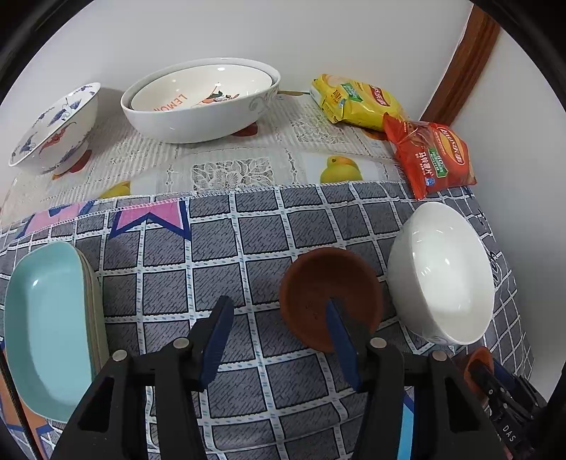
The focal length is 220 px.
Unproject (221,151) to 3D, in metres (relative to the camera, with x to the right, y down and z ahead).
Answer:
(-0.061, -0.099, 0.209)

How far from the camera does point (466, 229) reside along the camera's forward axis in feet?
0.506

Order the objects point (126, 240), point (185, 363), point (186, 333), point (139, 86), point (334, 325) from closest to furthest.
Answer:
point (185, 363)
point (334, 325)
point (186, 333)
point (126, 240)
point (139, 86)

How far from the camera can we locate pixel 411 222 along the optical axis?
0.135 meters

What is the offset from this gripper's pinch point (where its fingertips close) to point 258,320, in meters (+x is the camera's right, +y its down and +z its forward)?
(-0.015, 0.018, 0.018)

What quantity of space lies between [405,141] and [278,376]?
0.288 metres

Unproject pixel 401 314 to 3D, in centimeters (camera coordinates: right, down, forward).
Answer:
(9.2, 5.1, 14.1)

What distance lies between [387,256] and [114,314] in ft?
0.796

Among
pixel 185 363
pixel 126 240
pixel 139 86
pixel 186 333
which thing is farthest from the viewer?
pixel 139 86

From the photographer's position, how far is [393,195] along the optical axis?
220 mm

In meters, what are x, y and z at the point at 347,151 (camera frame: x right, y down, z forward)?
(0.089, -0.123, 0.254)

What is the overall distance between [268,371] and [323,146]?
25.0 cm

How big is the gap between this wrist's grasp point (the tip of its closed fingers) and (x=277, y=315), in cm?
2.6

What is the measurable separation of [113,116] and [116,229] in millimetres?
269

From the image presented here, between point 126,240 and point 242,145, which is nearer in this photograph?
point 126,240

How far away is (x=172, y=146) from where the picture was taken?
21.8cm

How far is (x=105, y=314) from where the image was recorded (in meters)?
0.126

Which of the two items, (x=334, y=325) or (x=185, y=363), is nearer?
(x=185, y=363)

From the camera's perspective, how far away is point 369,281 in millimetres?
142

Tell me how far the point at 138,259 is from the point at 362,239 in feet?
0.646

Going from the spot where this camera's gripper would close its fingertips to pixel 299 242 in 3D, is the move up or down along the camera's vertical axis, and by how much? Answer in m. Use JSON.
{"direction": "up", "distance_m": 0.037}

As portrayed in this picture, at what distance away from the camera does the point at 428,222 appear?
0.161m

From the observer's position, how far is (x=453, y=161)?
0.220 m

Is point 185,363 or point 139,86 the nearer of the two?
point 185,363

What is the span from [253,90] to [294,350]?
0.306m

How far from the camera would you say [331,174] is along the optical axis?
0.219 m

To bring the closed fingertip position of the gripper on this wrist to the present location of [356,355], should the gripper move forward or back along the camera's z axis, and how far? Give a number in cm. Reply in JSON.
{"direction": "back", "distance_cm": 6.1}
